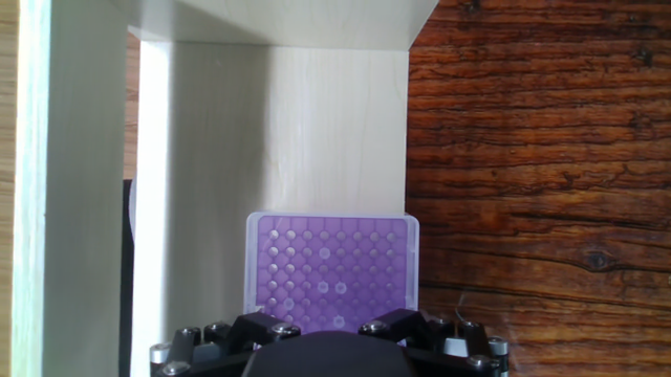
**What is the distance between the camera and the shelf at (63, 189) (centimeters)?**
I'd estimate 19.1 cm.

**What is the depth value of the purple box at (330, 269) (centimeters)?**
Maybe 23.9 cm.

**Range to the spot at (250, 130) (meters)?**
Close to 0.297 m.

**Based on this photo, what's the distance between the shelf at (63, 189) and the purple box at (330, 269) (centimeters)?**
About 12.4 cm.

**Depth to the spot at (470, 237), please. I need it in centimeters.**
Its depth is about 56.5 cm.

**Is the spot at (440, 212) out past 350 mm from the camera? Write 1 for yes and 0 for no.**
1

